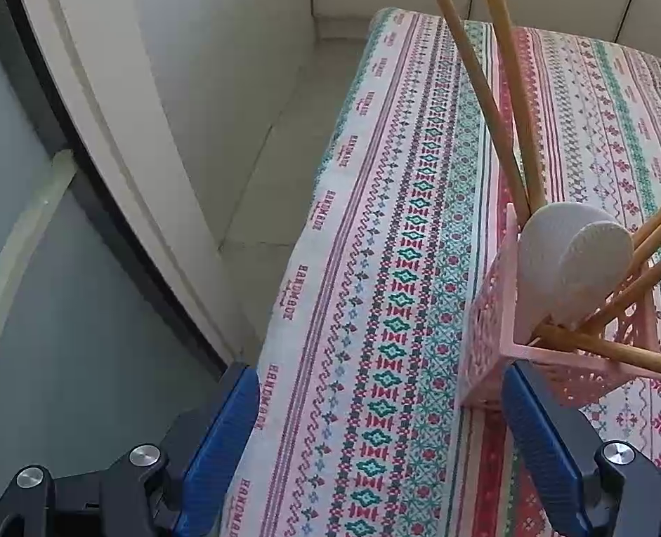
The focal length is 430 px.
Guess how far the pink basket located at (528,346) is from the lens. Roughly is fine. Approximately 6 in
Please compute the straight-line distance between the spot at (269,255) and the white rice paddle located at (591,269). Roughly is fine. Approximately 23 in
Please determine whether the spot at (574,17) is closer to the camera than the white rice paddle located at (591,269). No
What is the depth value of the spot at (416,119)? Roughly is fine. Approximately 15 in
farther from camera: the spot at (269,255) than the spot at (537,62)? Yes
